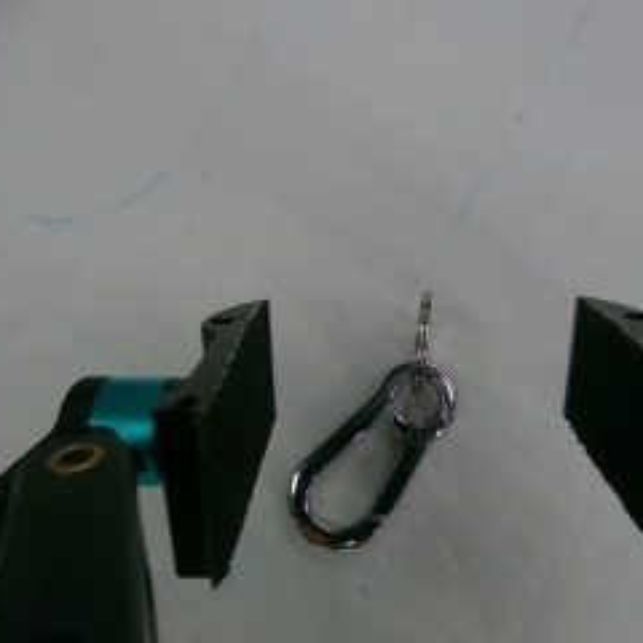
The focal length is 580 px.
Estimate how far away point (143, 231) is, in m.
0.155
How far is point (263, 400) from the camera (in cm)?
10.2
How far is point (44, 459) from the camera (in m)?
0.064
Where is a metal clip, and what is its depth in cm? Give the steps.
Location: (419, 430)
Edge pixels: (308, 539), (435, 367)
Apparent size = sqrt((435 - 308)**2 + (539 - 367)**2) = 214 px
Real size ~ 5.0 cm
Distance = focal length * real size / apparent size = 580 * 5.0 / 214 = 13.6 cm
